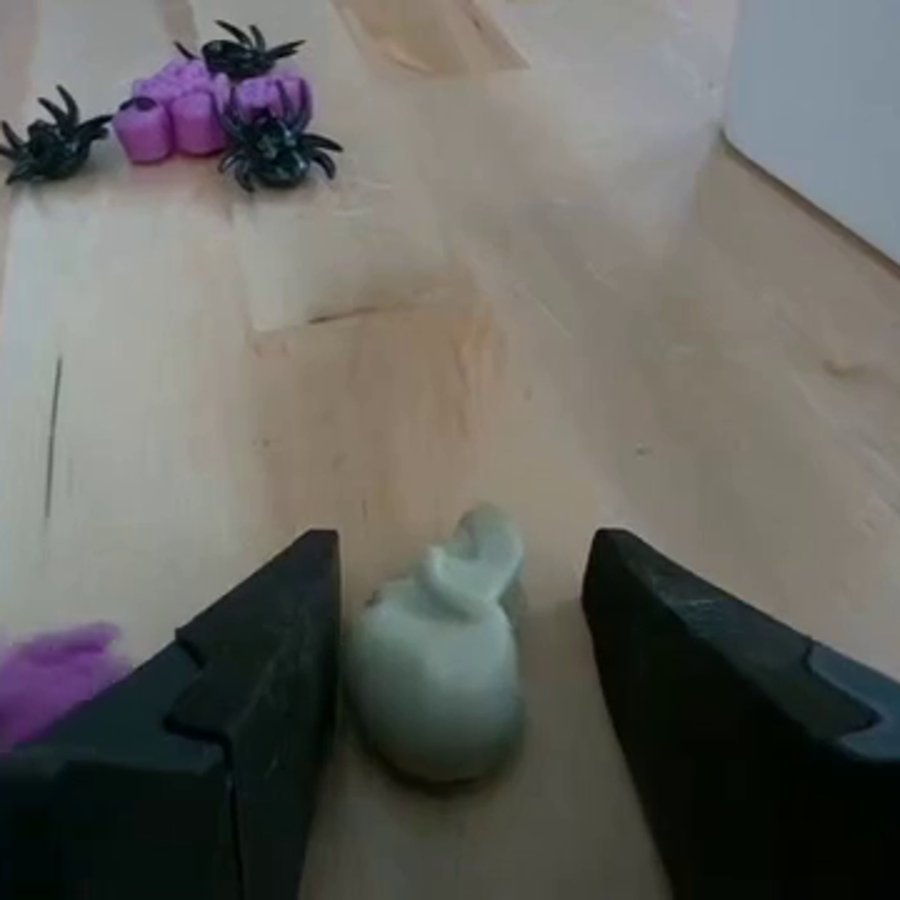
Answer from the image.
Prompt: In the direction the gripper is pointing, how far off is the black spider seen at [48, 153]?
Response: Around 9.8 cm

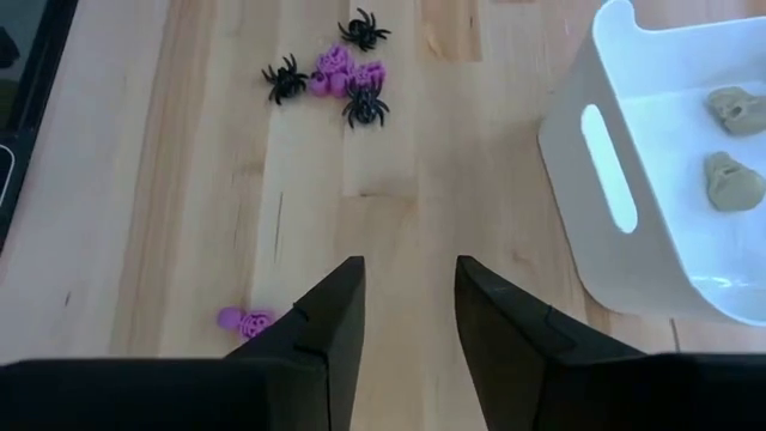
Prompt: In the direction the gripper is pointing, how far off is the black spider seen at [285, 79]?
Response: Around 15.9 cm

